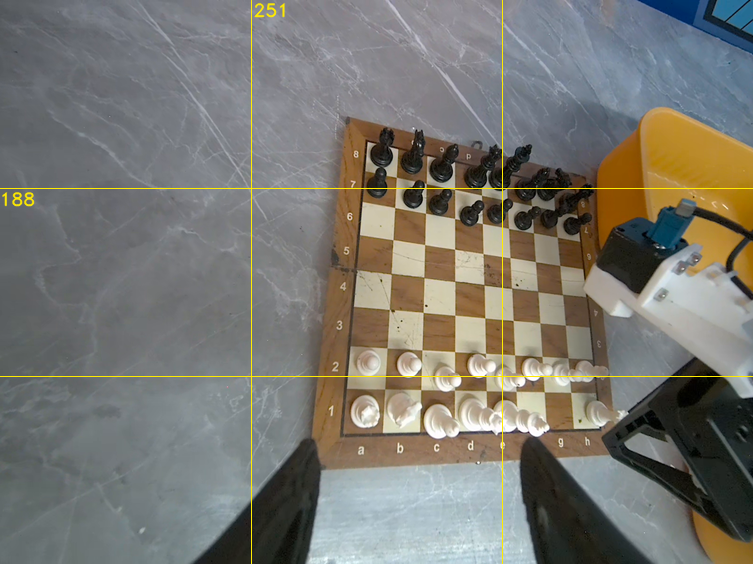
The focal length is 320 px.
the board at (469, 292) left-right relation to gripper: Right
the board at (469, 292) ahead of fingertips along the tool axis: 16 centimeters
